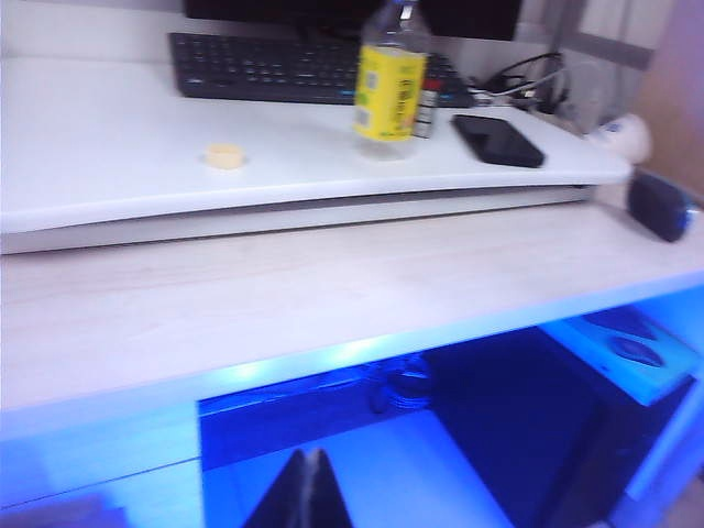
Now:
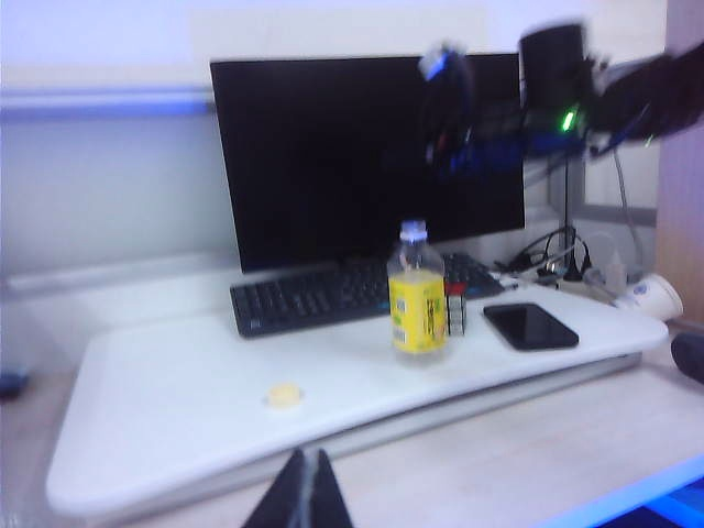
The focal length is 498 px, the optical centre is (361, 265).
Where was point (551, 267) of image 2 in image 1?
[526, 94]
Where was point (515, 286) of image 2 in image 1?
[488, 102]
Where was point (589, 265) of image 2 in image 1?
[564, 99]
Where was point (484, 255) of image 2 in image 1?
[461, 67]
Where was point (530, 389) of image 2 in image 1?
[483, 202]
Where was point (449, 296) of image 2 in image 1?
[423, 89]
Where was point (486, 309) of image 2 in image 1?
[456, 117]
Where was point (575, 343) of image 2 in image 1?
[540, 164]
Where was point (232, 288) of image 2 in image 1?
[171, 33]
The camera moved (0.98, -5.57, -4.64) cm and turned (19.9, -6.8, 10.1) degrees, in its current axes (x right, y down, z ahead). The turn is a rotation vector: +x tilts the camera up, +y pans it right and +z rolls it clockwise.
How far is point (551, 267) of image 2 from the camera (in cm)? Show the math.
Match in image 1: (526, 94)
Lens distortion: small
With the camera's turn undone = (526, 94) rotated by (-19.9, 6.8, -10.1) degrees = (564, 239)
Shift in y = 239 - 267 = -28 px
Pixels from centre = 239 - 265 = -26 px
Depth = (focal length * move down - pixels from centre * move ahead) / shift = (498 * (-5.57) - (-26) * (-4.64)) / (-28) = (-2773.86 - 120.64) / (-28) = -2894.5 / (-28) = 103.4 cm
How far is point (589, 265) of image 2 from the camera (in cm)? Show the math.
Match in image 1: (564, 99)
Lens distortion: small
With the camera's turn undone = (564, 99) rotated by (-19.9, 6.8, -10.1) degrees = (603, 236)
Shift in y = 236 - 265 = -29 px
Pixels from centre = 236 - 265 = -29 px
Depth = (focal length * move down - pixels from centre * move ahead) / shift = (498 * (-5.57) - (-29) * (-4.64)) / (-29) = (-2773.86 - 134.56) / (-29) = -2908.42 / (-29) = 100.3 cm
